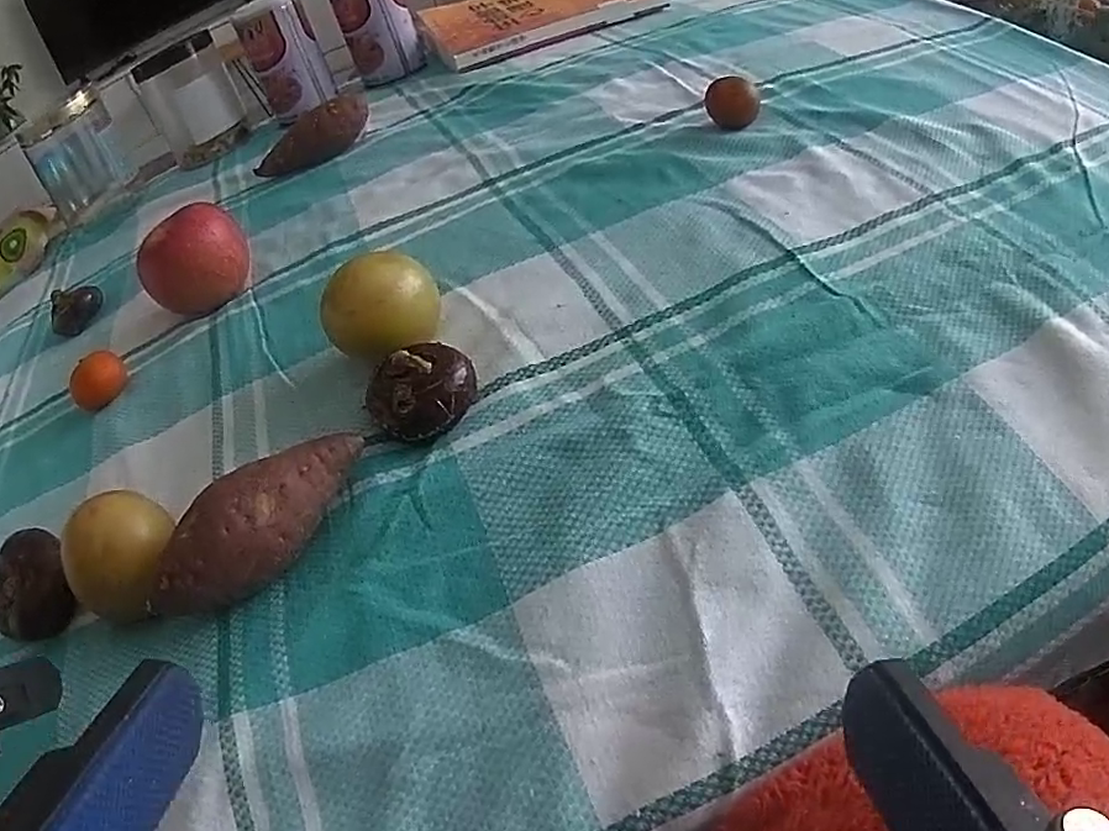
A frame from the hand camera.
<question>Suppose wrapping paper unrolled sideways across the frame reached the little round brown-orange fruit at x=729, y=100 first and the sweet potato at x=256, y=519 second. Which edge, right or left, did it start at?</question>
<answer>right</answer>
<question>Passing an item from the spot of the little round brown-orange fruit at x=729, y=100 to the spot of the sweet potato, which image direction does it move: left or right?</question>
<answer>left</answer>
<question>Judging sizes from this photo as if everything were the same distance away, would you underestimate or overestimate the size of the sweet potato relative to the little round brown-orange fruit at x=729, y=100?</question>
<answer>overestimate</answer>
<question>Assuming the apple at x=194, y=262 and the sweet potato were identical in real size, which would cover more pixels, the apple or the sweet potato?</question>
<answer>the sweet potato</answer>
